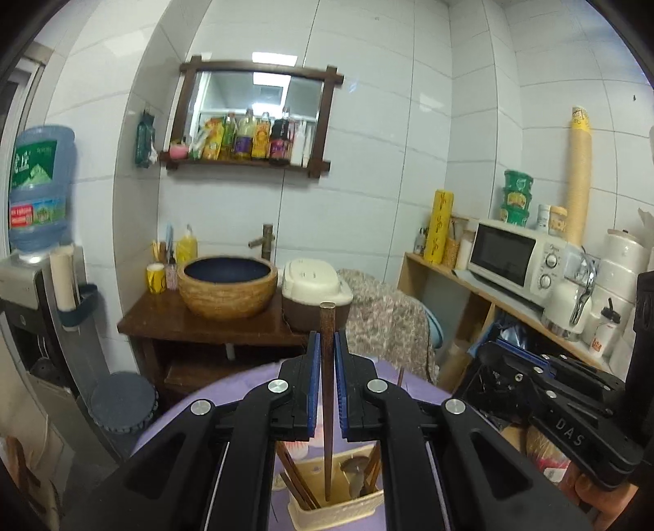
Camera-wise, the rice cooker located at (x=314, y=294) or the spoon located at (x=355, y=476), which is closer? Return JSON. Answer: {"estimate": "spoon"}
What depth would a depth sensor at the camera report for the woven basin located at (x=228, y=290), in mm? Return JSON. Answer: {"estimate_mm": 726}
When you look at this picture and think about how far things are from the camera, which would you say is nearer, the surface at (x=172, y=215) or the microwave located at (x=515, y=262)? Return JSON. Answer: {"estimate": "microwave located at (x=515, y=262)"}
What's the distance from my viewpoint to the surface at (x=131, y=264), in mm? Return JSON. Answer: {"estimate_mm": 738}
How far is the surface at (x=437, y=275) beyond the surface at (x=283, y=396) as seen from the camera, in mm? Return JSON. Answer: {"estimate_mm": 1259}
